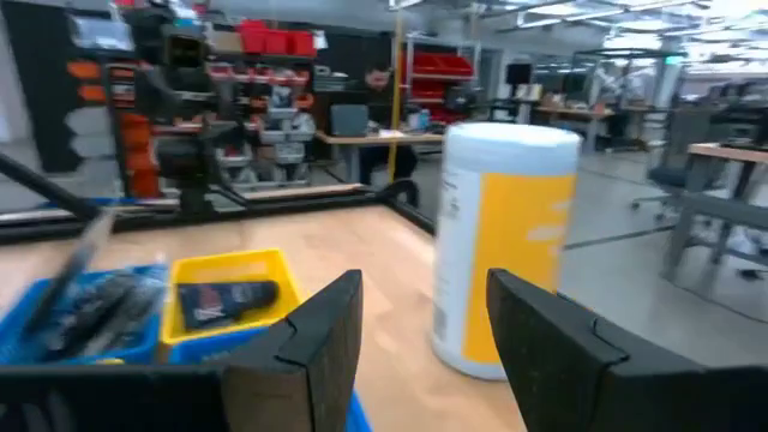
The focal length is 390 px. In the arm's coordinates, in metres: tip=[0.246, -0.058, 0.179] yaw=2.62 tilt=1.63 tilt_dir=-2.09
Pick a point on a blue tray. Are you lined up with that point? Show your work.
Blue tray: pixel (207, 348)
Going straight down, the gripper lands: below the image
Error right in the image ≈ -0.143 m
Error up in the image ≈ 0.147 m
Image right, in the arm's axes = (cos(yaw), sin(yaw)) = (cos(2.62), sin(2.62)) = (-0.867, 0.498)
Image up, in the arm's axes = (-sin(yaw), cos(yaw)) = (-0.498, -0.867)
Move = error right · image right + error up · image up = -0.143 · (-0.867, 0.498) + 0.147 · (-0.498, -0.867) = (0.051, -0.199) m
New position = tip + move = (0.246, -0.058) + (0.051, -0.199) = (0.297, -0.257) m
Length of the move = √(0.051² + (-0.199)²) = 0.205 m
Lined up (within 0.02 m)? 0.205 ≥ 0.02, so no
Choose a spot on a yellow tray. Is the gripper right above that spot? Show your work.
Yellow tray: pixel (255, 264)
Going straight down, the gripper lands: below the image
Error right in the image ≈ -0.160 m
Error up in the image ≈ 0.311 m
Image right, in the arm's axes = (cos(yaw), sin(yaw)) = (cos(2.62), sin(2.62)) = (-0.867, 0.498)
Image up, in the arm's axes = (-sin(yaw), cos(yaw)) = (-0.498, -0.867)
Move = error right · image right + error up · image up = -0.160 · (-0.867, 0.498) + 0.311 · (-0.498, -0.867) = (-0.016, -0.349) m
New position = tip + move = (0.246, -0.058) + (-0.016, -0.349) = (0.230, -0.407) m
Length of the move = √((-0.016)² + (-0.349)²) = 0.349 m
Lined up (within 0.02 m)? 0.349 ≥ 0.02, so no
